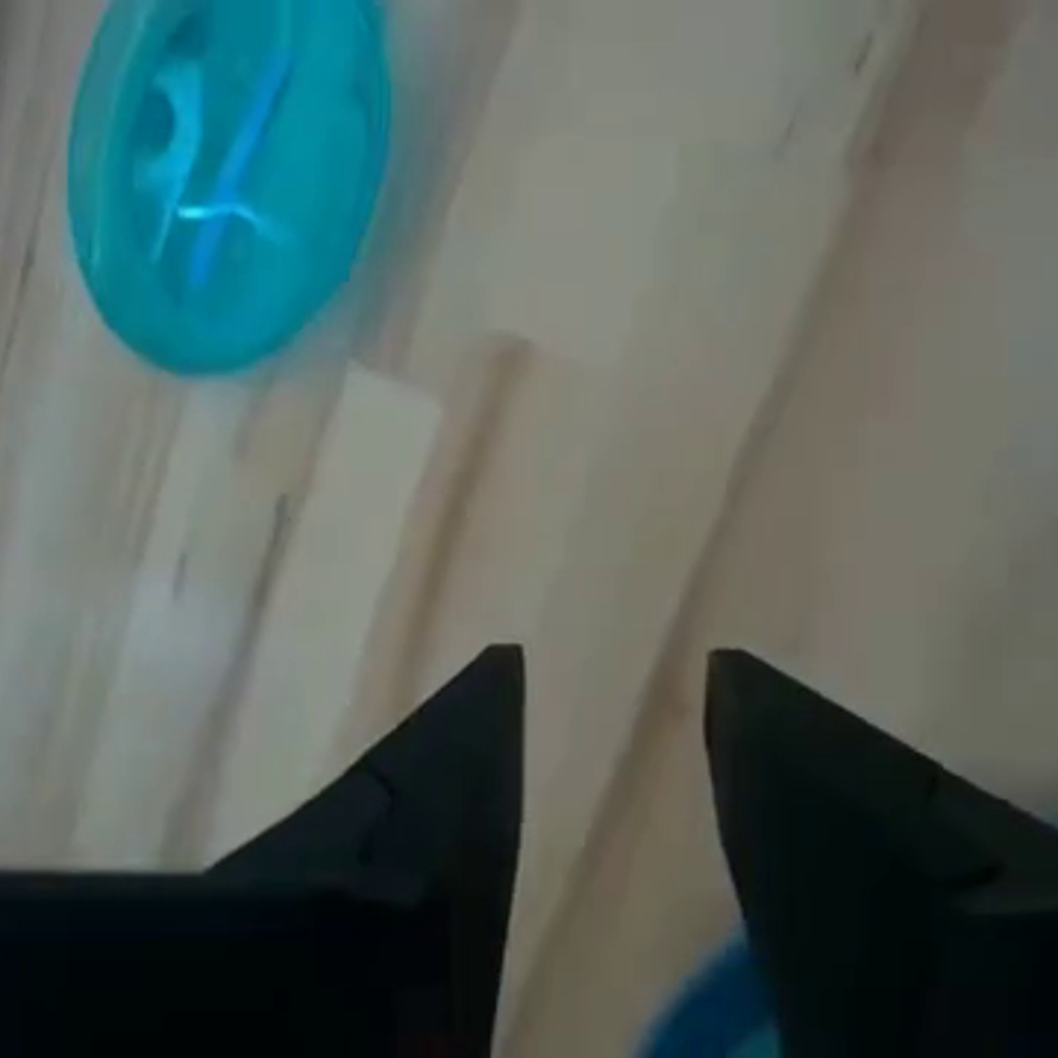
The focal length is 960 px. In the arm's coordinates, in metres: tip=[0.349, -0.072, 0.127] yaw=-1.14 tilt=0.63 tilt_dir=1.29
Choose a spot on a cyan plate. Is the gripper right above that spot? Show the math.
Cyan plate: pixel (230, 160)
Where the gripper would land: (862, 643)
Gap right in the picture ≈ -0.206 m
Gap up in the picture ≈ 0.160 m
Picture right, in the arm's axes = (cos(yaw), sin(yaw)) = (cos(-1.14), sin(-1.14)) = (0.418, -0.909)
Picture up, in the arm's axes = (-sin(yaw), cos(yaw)) = (0.909, 0.418)
Move = gap right · picture right + gap up · picture up = -0.206 · (0.418, -0.909) + 0.160 · (0.909, 0.418) = (0.059, 0.254) m
Goal = tip + move = (0.349, -0.072) + (0.059, 0.254) = (0.408, 0.182) m
Distance to move = √(0.059² + 0.254²) = 0.261 m
Lined up (within 0.02 m)? 0.261 ≥ 0.02, so no
